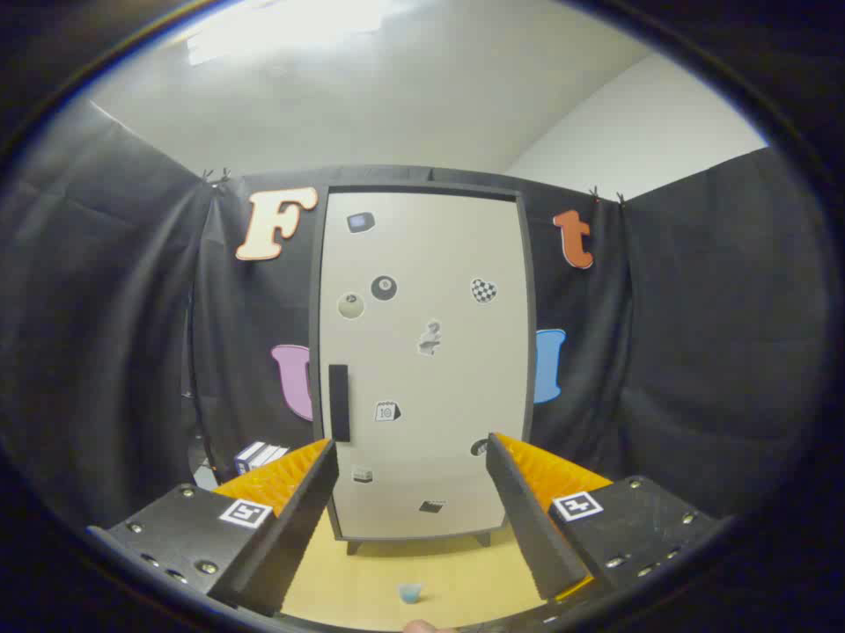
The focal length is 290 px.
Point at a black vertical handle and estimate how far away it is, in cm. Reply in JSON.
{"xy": [339, 402], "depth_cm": 44.5}
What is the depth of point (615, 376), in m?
0.95
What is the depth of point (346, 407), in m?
0.45
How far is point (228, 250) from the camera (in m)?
0.88
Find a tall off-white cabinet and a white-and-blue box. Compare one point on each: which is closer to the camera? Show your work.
Tall off-white cabinet: at (424, 370), depth ≈ 46.0 cm
White-and-blue box: at (259, 455), depth ≈ 62.1 cm
Comparison: 46.0 < 62.1
Closer: tall off-white cabinet
